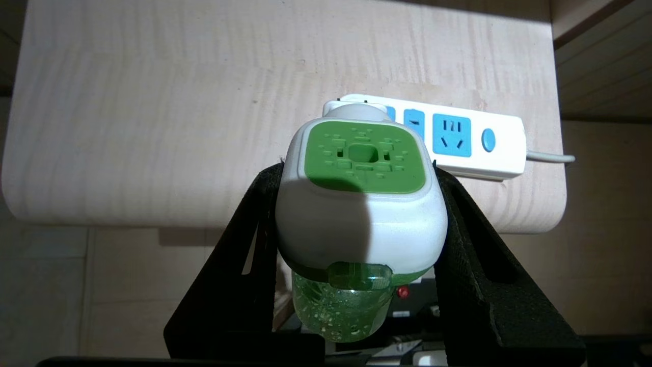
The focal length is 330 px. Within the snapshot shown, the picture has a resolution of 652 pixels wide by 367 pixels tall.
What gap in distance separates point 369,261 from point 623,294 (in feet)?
5.076

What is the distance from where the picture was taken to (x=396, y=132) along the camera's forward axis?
109mm

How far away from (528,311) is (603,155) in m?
1.453

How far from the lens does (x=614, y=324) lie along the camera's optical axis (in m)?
1.163

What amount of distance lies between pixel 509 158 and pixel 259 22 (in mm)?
246

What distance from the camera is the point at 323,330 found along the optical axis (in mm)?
136

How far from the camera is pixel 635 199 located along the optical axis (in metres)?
1.186

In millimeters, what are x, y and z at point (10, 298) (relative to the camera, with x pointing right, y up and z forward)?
(-856, -299, 885)

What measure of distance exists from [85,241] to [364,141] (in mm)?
1078

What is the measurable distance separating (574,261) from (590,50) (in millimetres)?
751

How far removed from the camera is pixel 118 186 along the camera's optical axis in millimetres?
252

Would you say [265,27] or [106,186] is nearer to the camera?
[106,186]

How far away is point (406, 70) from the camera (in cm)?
30.7

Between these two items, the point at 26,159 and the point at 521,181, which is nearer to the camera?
the point at 26,159

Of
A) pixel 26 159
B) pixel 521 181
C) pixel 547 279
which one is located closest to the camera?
pixel 26 159

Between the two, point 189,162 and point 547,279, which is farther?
point 547,279

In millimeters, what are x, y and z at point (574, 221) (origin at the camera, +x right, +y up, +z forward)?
(866, -121, 1152)

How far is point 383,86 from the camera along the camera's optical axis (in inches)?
11.79

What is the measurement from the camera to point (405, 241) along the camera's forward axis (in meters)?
0.086

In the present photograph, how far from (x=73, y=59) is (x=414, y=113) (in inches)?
10.83

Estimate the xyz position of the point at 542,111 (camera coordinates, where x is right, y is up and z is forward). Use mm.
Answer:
(212, 75, 324)

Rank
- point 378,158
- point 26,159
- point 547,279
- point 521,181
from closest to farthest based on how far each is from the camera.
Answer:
point 378,158 < point 26,159 < point 521,181 < point 547,279

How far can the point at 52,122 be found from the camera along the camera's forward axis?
250 millimetres
